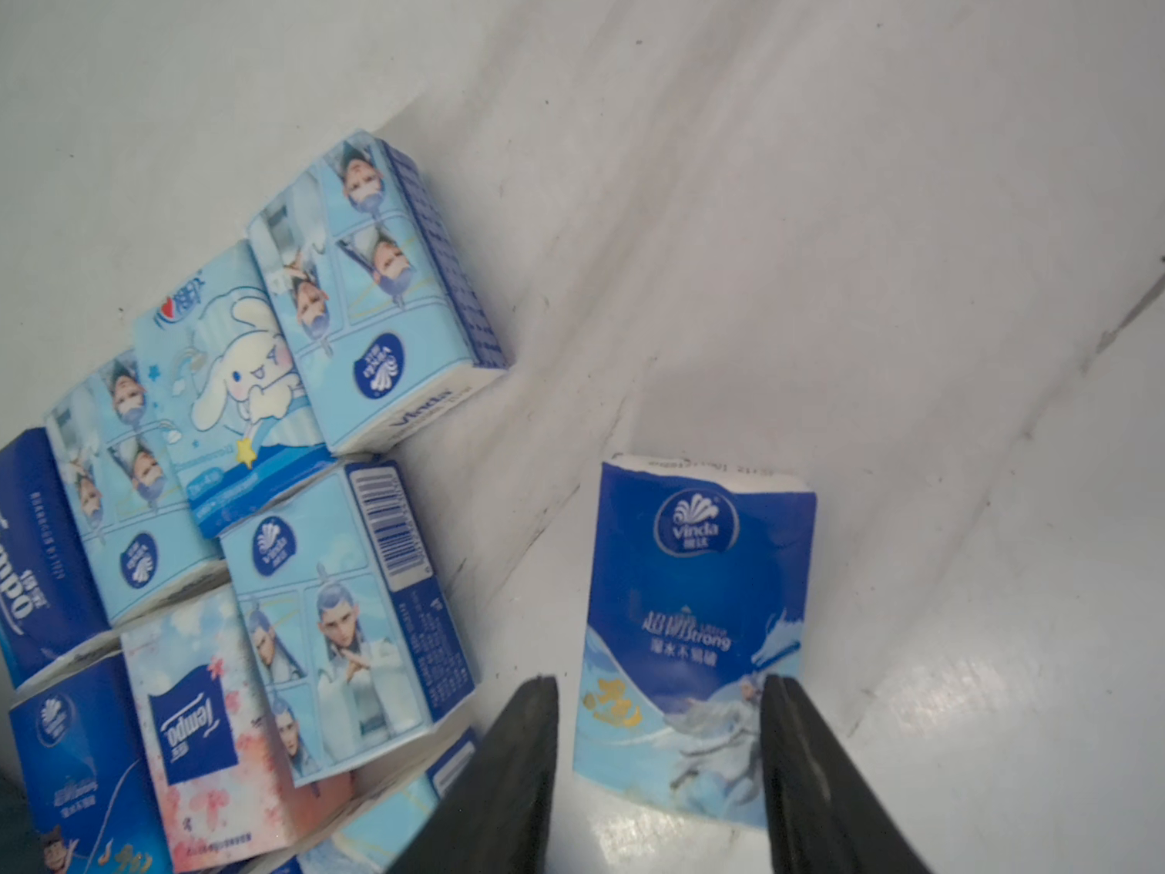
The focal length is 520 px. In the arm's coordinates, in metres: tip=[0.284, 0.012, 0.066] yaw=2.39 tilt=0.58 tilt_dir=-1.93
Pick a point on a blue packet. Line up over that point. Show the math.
Blue packet: pixel (692, 629)
Where the gripper would land: (674, 679)
Offset right in the image: about 0.004 m
Offset up in the image: about 0.009 m
Image right, in the arm's axes = (cos(yaw), sin(yaw)) = (cos(2.39), sin(2.39)) = (-0.731, 0.683)
Image up, in the arm's axes = (-sin(yaw), cos(yaw)) = (-0.683, -0.731)
Move = offset right * image right + offset up * image up = 0.004 * (-0.731, 0.683) + 0.009 * (-0.683, -0.731) = (-0.009, -0.004) m
Target = tip + move = (0.284, 0.012) + (-0.009, -0.004) = (0.275, 0.008) m
Distance to move = sqrt((-0.009)^2 + (-0.004)^2) = 0.010 m
Lined up before the move (within 0.02 m)? 0.010 < 0.02, so yes
